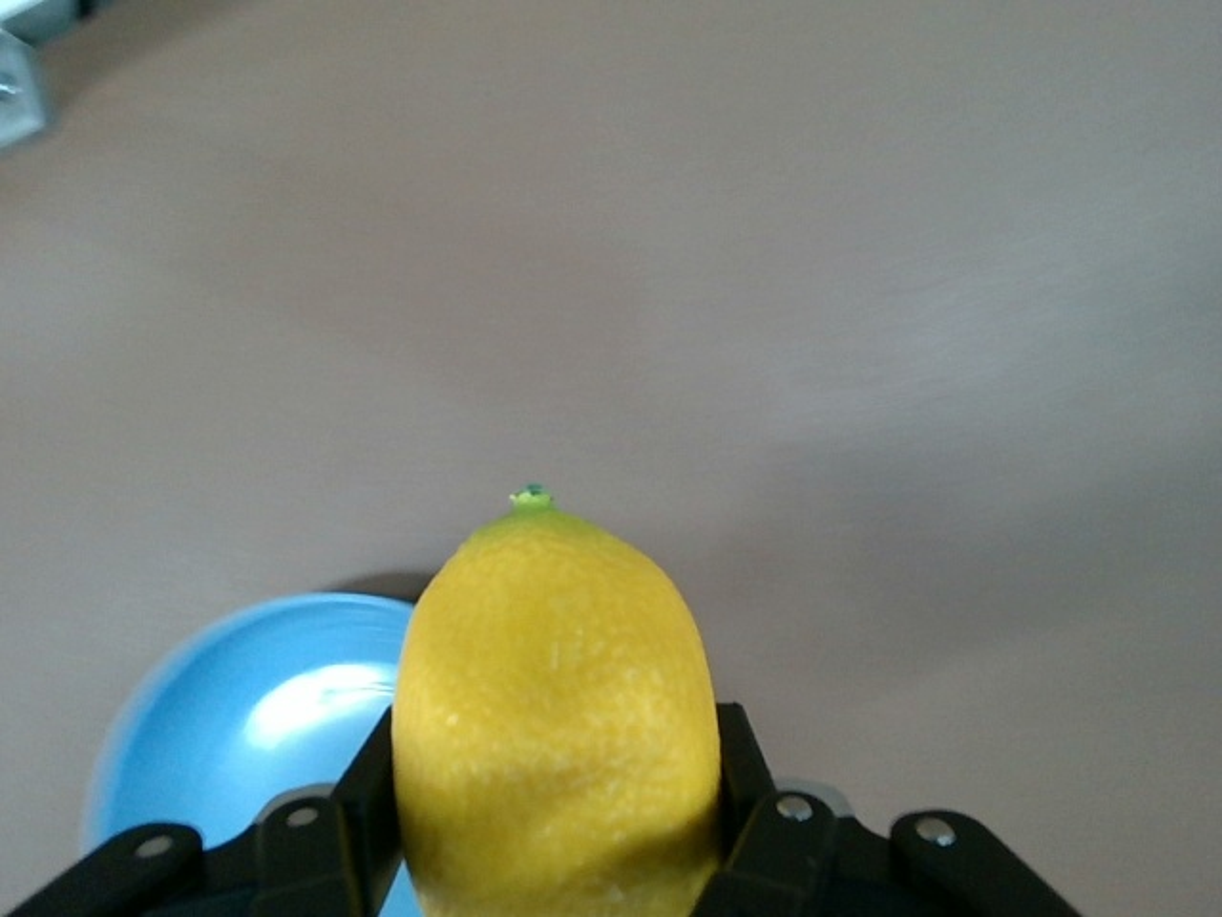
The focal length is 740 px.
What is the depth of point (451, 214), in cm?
27.4
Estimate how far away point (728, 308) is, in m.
0.260
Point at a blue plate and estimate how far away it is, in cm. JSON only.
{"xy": [239, 717], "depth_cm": 27.6}
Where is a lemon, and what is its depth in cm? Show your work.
Position in the image: (554, 688)
Edge pixels: (394, 704), (715, 704)
Apparent size = 715 - 394 = 321 px
True size: about 5.7 cm
Depth = focal length * true size / apparent size = 740 * 5.7 / 321 = 13.1 cm
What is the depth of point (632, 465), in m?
0.265
